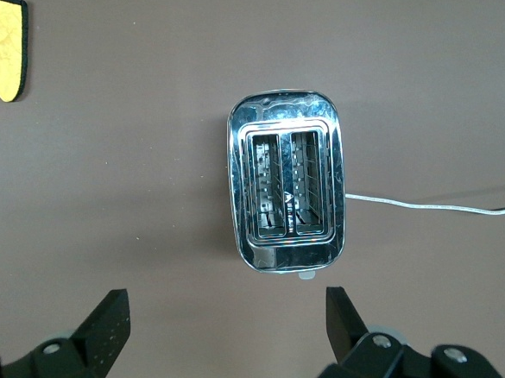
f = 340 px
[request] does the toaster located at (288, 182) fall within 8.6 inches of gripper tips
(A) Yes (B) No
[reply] (B)
